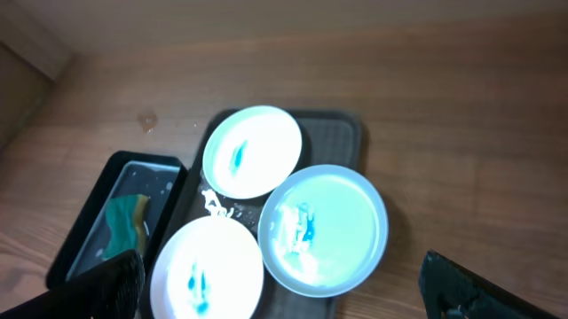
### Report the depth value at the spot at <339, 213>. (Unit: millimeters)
I'd estimate 418 millimeters.

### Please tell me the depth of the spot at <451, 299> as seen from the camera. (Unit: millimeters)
78 millimeters.

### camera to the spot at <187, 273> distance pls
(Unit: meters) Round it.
Looks like 0.45 meters.

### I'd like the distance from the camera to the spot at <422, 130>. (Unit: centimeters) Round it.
Estimated at 45 centimeters.

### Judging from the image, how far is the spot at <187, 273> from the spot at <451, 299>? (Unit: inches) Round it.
17 inches

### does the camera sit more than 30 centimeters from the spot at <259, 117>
Yep

